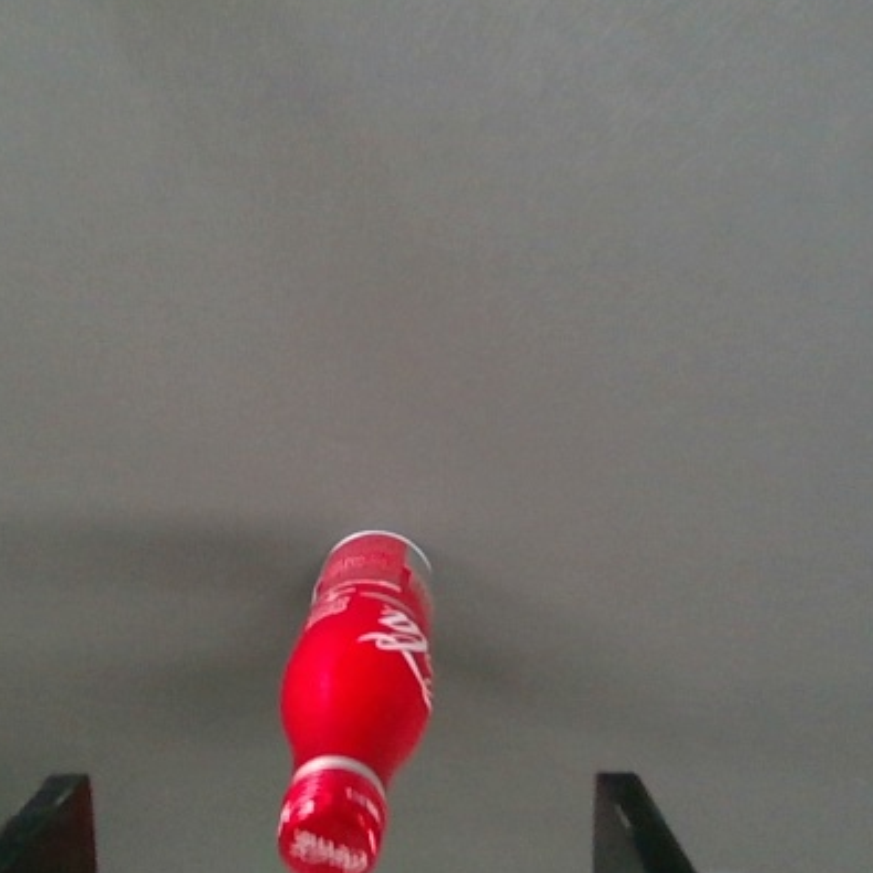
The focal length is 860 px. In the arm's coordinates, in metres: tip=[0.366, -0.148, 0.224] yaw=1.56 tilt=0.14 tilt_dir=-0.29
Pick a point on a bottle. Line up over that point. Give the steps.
Bottle: at (356, 695)
Spot straight below the gripper: (387, 482)
Offset right in the image ≈ -0.003 m
Offset up in the image ≈ -0.025 m
Image right, in the arm's axes = (cos(yaw), sin(yaw)) = (cos(1.56), sin(1.56)) = (0.011, 1.000)
Image up, in the arm's axes = (-sin(yaw), cos(yaw)) = (-1.000, 0.011)
Move = offset right × image right + offset up × image up = -0.003 × (0.011, 1.000) + (-0.025) × (-1.000, 0.011) = (0.025, -0.003) m
Target = tip + move = (0.366, -0.148) + (0.025, -0.003) = (0.391, -0.151) m
Length of the move = √(0.025² + (-0.003)²) = 0.025 m
Lined up to begin with (within 0.02 m)? 0.025 ≥ 0.02, so no
